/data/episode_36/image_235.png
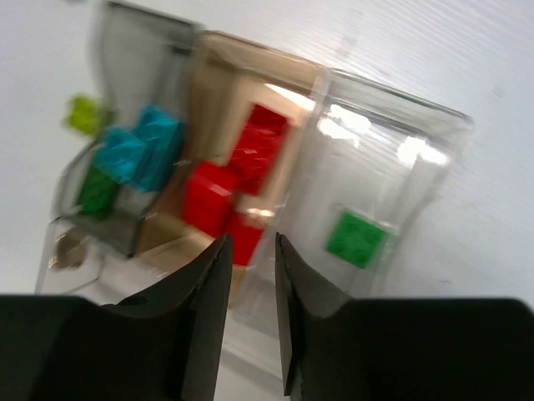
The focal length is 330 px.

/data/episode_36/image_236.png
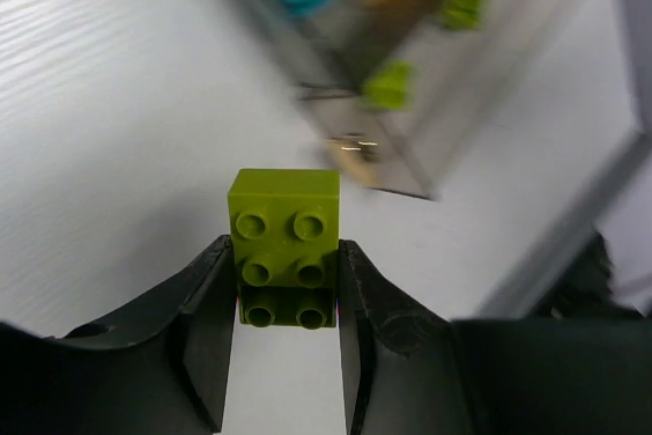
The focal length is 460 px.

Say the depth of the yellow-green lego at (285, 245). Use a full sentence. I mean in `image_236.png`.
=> Measured from the camera, the yellow-green lego at (285, 245) is 13.2 cm away.
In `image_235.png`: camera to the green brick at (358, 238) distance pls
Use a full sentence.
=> The camera sees the green brick at (358, 238) at a depth of 22.5 cm.
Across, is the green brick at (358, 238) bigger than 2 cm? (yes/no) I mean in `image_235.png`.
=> Yes.
